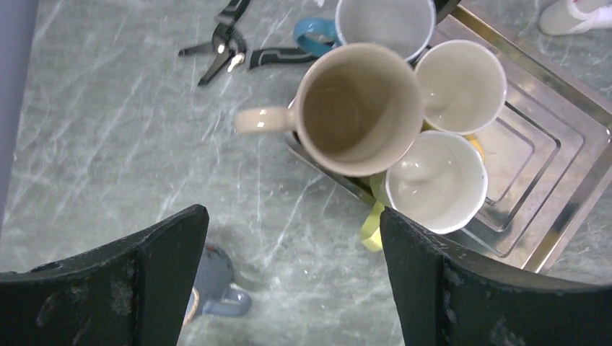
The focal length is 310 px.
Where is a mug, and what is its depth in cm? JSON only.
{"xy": [353, 114], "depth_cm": 34.2}
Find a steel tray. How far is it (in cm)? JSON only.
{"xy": [545, 142], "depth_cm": 36.3}
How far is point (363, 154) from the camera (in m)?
0.277
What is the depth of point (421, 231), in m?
0.107
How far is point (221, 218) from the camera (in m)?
0.359
